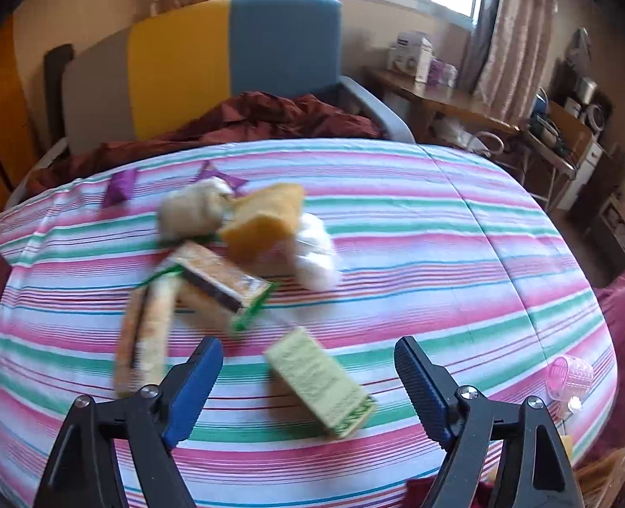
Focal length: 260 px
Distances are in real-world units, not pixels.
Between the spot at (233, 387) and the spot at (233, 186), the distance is 21.4 centimeters.
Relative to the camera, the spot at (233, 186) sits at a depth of 28.0 centimeters.
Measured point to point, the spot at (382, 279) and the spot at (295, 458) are 16.1 centimeters apart.
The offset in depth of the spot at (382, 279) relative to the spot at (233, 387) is 7.1 centimeters.
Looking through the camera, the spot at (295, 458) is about 12.3 centimeters away.
